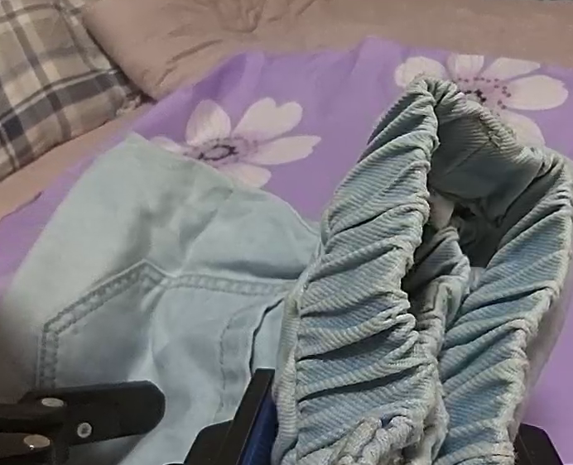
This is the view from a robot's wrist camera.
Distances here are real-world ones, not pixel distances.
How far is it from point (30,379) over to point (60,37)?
Roughly 85.8 centimeters
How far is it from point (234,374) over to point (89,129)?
Roughly 81.1 centimeters
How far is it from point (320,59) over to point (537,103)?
Roughly 31.7 centimeters
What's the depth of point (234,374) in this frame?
Roughly 14.6 centimeters
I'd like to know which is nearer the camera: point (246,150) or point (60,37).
Point (246,150)
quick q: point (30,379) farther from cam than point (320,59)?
No
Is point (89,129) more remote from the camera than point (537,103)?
Yes
